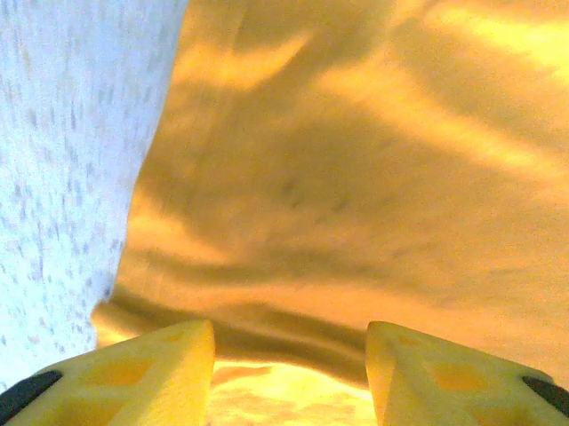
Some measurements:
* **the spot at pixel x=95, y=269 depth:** 14.6 cm.
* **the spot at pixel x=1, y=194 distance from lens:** 14.4 cm.
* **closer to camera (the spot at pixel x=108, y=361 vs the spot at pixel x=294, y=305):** The spot at pixel x=108, y=361.
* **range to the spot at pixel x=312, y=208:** 13.5 cm.
